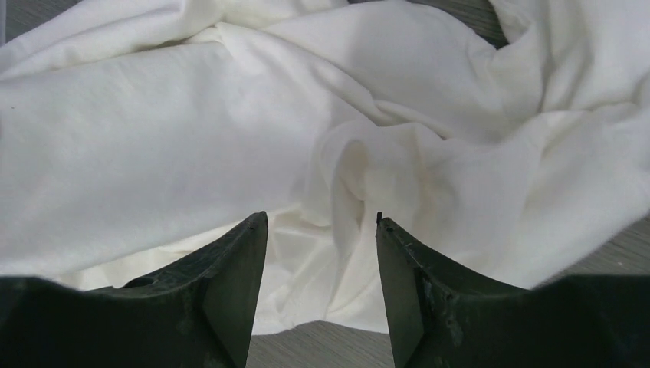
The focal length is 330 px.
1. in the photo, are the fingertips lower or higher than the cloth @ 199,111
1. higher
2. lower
2. lower
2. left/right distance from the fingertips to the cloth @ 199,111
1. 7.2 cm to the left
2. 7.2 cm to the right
1. 7.2 cm to the left
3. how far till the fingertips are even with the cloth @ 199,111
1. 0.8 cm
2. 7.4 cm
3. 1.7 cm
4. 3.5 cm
2. 7.4 cm
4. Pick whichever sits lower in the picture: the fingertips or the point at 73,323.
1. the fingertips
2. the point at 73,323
2. the point at 73,323
